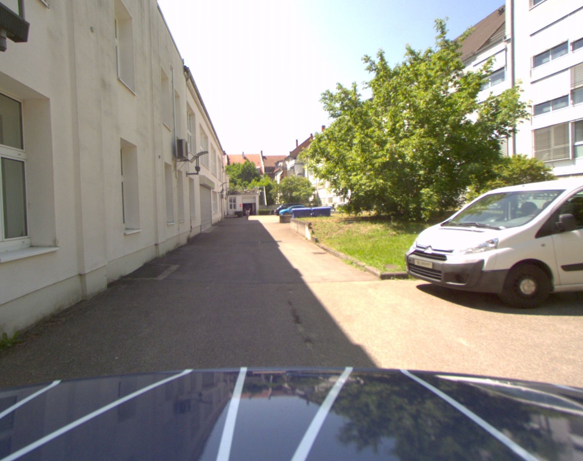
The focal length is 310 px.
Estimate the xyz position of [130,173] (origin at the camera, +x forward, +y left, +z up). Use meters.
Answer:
(7.67, 4.35, 1.52)

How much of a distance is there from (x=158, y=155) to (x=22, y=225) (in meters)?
5.94

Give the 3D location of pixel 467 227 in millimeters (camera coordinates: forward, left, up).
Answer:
(5660, -2804, 67)

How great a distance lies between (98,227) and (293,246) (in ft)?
24.7

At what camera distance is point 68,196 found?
461cm

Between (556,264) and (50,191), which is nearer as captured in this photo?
(50,191)

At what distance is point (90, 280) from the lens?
16.9ft

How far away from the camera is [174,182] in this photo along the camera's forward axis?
12.0 metres

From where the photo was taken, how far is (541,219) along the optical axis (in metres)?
5.02

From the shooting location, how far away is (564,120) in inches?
822

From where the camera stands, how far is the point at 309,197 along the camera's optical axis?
68.8 m

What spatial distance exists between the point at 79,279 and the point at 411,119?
12.2 m

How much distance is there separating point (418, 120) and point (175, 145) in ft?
31.5

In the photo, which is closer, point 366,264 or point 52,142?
point 52,142

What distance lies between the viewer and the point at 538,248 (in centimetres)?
496

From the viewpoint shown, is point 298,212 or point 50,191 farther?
point 298,212

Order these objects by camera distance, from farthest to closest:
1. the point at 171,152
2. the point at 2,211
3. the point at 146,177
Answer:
the point at 171,152 > the point at 146,177 > the point at 2,211

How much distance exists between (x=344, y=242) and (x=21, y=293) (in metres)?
8.98

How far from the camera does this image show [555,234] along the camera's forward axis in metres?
5.06

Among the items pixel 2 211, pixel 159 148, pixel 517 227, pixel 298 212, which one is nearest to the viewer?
pixel 2 211

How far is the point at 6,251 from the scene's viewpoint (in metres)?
3.75

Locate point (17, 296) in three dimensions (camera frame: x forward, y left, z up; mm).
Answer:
(3507, 3483, -851)

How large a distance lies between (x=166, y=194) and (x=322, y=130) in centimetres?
952
